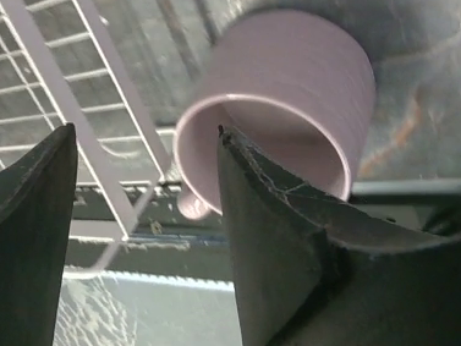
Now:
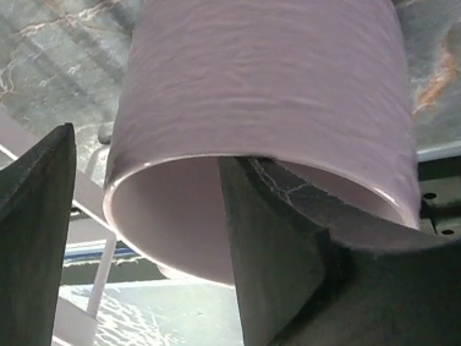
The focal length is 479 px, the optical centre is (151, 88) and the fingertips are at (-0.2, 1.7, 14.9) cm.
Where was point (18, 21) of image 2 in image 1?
[140, 14]
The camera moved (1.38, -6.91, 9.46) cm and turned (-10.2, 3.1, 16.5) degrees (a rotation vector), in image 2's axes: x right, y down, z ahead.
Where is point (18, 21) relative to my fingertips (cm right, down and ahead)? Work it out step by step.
Match in image 1: (140, 14)
Lens distortion: small
Without the rotation = (140, 14) rotated by (10.2, -3.1, -16.5) degrees = (79, -66)
Disparity in y = -66 - 21 = -87 px
Pixels from centre = -66 - 88 = -154 px
Depth = (focal length × move down - pixels from centre × move ahead) / disparity = (479 × (-6.91) - (-154) × 9.46) / (-87) = (-3309.89 - (-1456.84)) / (-87) = -1853.05 / (-87) = 21.3 cm
Right of the camera = (x - centre x) × depth / focal length = (18 - 151) × 21.3 / 479 = -5.9 cm
Down from the camera = (y - centre y) × depth / focal length = (21 - 88) × 21.3 / 479 = -3.0 cm
Offset = (right, down, depth) - fingertips = (-5.9, -3.0, 21.3) - (-0.2, 1.7, 14.9) = (-5.7, -4.7, 6.4) cm
Between the fingers? no
